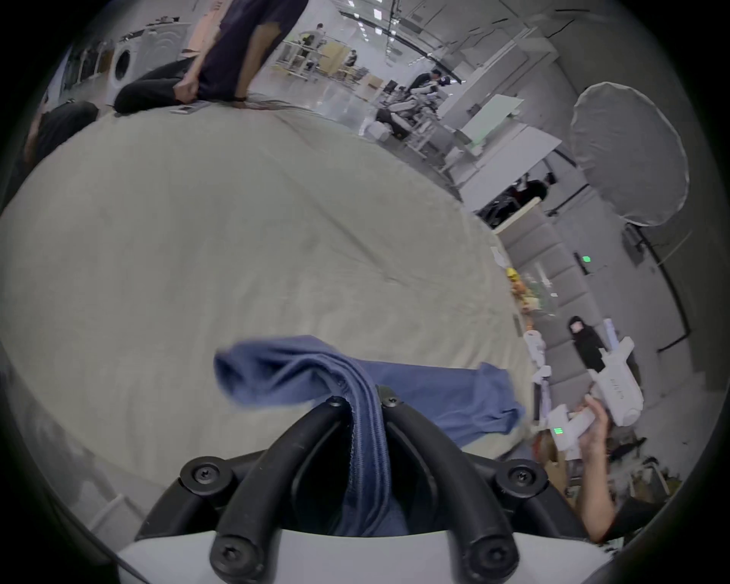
camera range to the spot at pixel [518, 205] - 304 centimetres
more distant: the spot at pixel [247, 270] or the spot at pixel [231, 160] - the spot at pixel [231, 160]
real distance the spot at pixel [439, 175] to the spot at pixel [518, 205] - 154 centimetres
larger camera distance the spot at pixel [439, 175] or the spot at pixel [389, 228] - the spot at pixel [439, 175]
estimated depth of the spot at pixel [495, 279] - 77 centimetres
